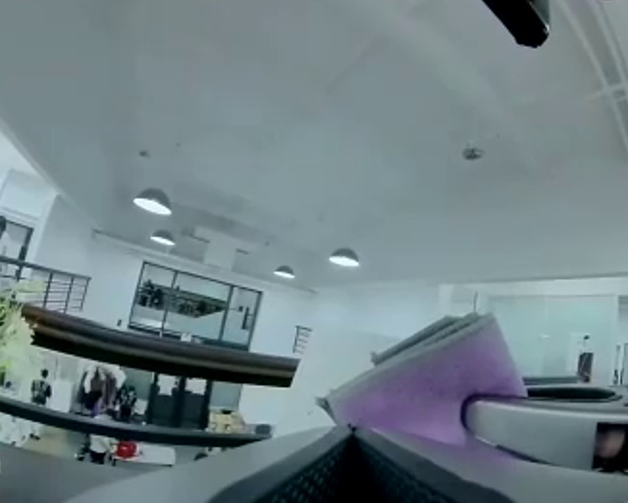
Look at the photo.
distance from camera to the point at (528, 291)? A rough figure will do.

~4.17 m.

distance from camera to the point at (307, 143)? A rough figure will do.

~3.92 m.

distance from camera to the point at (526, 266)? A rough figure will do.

~3.10 m.

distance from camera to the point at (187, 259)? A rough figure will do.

~7.27 m.

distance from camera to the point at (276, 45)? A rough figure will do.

~2.59 m.

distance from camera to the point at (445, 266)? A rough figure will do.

~4.24 m.

